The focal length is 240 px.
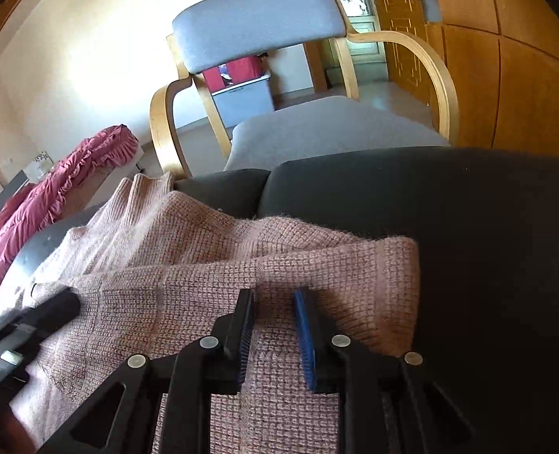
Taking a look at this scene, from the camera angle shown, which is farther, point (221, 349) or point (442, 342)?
point (442, 342)

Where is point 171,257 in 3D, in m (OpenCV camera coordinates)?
(-0.080, 0.023, 0.166)

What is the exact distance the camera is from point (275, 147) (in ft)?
1.483

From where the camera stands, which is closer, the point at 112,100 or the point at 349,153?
the point at 349,153

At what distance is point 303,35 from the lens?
519mm

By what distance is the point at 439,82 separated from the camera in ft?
1.046

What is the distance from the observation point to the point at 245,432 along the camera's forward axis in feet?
0.280

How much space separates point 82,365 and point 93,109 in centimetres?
296.2

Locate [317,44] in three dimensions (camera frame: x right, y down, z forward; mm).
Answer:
(389, -1788, 1849)

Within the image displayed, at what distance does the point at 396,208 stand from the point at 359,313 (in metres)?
0.094

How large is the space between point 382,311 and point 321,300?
32 millimetres

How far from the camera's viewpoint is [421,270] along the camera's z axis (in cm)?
13.0

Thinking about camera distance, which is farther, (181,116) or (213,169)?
(181,116)

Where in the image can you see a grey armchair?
(260, 24)

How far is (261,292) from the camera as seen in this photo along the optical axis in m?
0.123

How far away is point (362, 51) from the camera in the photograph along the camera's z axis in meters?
2.244

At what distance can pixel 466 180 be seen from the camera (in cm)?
16.5

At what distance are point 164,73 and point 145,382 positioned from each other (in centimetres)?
253.4

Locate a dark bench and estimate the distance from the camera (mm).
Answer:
(471, 228), 136 mm
